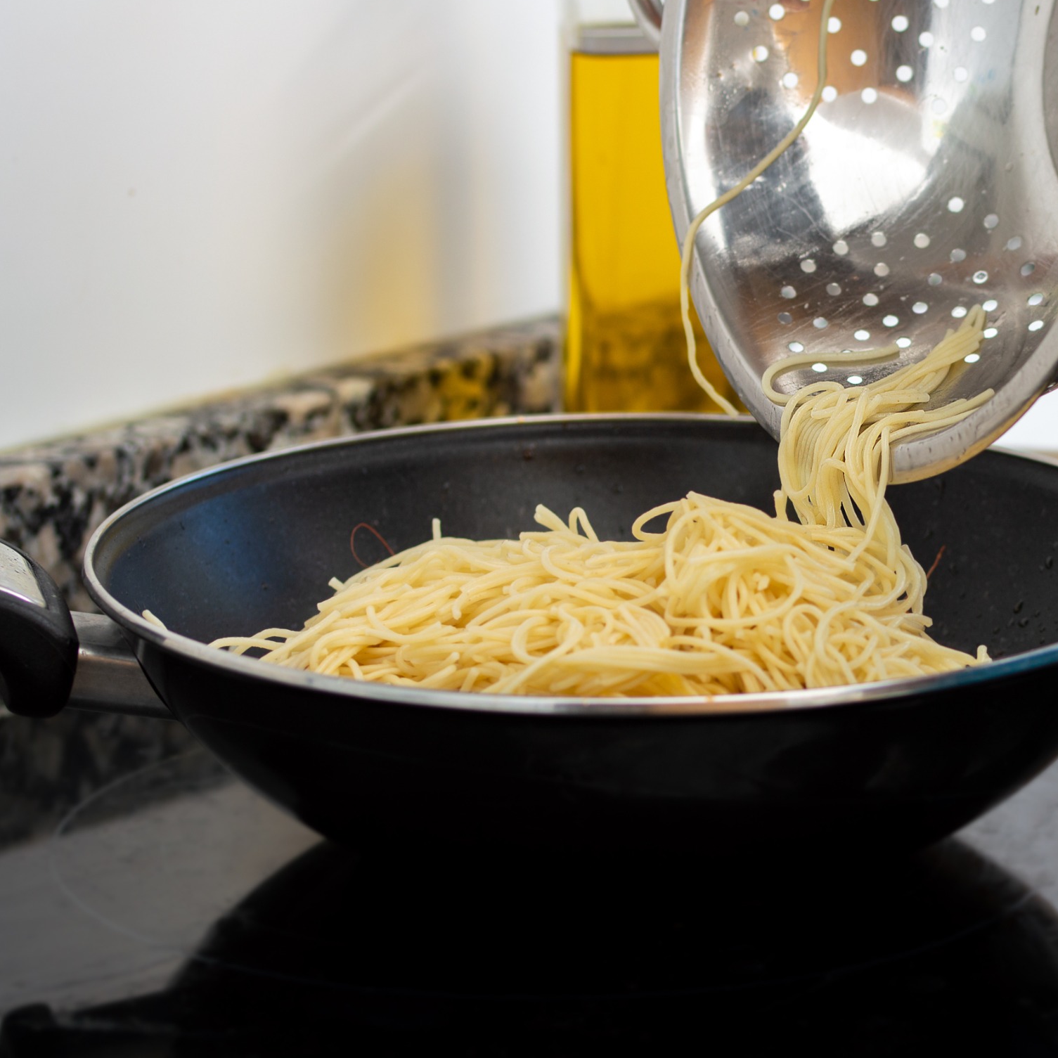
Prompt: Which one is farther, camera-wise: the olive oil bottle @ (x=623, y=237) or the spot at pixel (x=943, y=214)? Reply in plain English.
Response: Of the olive oil bottle @ (x=623, y=237) and the spot at pixel (x=943, y=214), the camera is farther from the olive oil bottle @ (x=623, y=237).

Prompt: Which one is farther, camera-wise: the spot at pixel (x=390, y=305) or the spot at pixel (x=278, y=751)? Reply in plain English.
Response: Of the spot at pixel (x=390, y=305) and the spot at pixel (x=278, y=751), the camera is farther from the spot at pixel (x=390, y=305).

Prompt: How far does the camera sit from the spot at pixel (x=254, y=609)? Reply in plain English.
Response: The range from the camera to the spot at pixel (x=254, y=609) is 78.5 centimetres.

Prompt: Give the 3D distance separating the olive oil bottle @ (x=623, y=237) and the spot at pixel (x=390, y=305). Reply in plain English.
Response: Going straight from the olive oil bottle @ (x=623, y=237) to the spot at pixel (x=390, y=305) covers 9.5 centimetres.

